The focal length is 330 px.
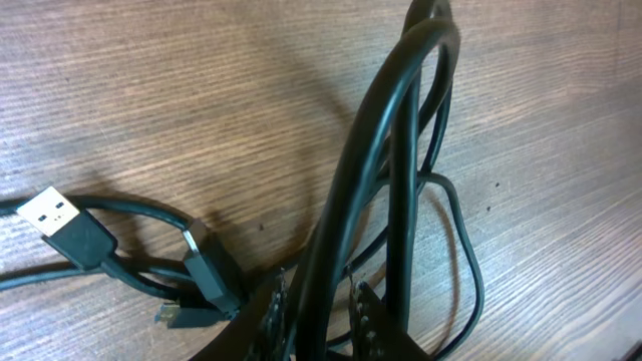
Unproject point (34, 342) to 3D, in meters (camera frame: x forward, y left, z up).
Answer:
(0.130, 0.115, -0.065)

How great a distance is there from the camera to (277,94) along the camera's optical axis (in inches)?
6.21

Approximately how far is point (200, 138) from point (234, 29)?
51mm

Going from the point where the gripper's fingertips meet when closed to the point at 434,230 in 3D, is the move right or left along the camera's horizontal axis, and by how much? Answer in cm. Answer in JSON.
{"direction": "right", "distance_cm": 7.7}

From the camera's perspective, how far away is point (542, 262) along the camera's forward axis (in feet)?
0.927

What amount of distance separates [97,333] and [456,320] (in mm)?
228

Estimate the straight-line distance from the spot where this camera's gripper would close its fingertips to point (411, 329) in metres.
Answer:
0.159

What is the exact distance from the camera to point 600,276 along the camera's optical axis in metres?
0.335

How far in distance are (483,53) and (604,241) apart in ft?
0.850

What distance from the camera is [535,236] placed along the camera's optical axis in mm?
272

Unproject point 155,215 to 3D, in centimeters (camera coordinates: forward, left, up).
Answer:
(14.0, 7.2, -1.5)

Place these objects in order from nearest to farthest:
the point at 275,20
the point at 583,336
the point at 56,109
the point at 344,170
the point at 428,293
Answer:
the point at 344,170 → the point at 56,109 → the point at 275,20 → the point at 428,293 → the point at 583,336

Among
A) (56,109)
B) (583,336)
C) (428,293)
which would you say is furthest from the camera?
(583,336)

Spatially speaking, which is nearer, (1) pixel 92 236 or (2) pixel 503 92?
(1) pixel 92 236

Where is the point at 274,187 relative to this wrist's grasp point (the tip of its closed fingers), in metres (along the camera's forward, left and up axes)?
(0.069, 0.023, 0.031)

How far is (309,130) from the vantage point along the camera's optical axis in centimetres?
16.8

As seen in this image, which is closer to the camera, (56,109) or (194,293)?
(56,109)

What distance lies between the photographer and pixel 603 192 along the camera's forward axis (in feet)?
1.022

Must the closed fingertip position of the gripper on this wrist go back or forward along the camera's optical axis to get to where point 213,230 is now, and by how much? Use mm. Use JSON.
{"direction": "forward", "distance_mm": 59}

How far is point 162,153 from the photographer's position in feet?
0.458

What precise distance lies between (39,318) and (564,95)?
35.8 cm

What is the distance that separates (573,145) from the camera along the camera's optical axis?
27.7 centimetres

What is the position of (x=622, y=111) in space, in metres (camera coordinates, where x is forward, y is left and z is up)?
(0.304, -0.284, 0.066)

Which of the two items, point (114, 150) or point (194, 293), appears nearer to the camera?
point (114, 150)

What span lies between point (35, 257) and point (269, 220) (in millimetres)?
94

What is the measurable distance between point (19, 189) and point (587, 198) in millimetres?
403

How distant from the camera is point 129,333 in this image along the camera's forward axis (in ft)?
0.475
